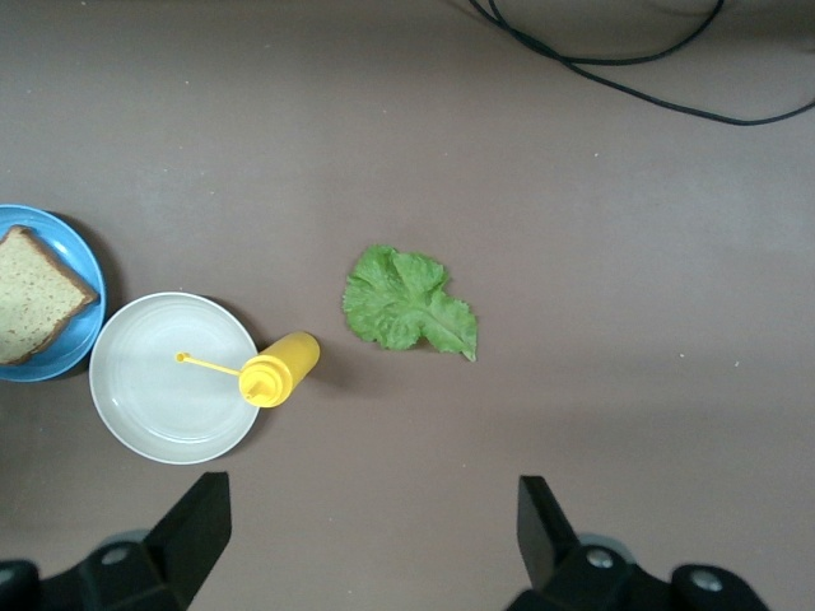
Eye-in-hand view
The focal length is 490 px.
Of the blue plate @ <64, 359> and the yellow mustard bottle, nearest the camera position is the yellow mustard bottle.
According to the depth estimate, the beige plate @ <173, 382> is 57 centimetres from the camera.
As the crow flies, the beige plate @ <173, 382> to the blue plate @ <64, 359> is 12 centimetres.
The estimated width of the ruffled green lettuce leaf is 14 centimetres.
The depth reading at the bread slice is 54 centimetres.
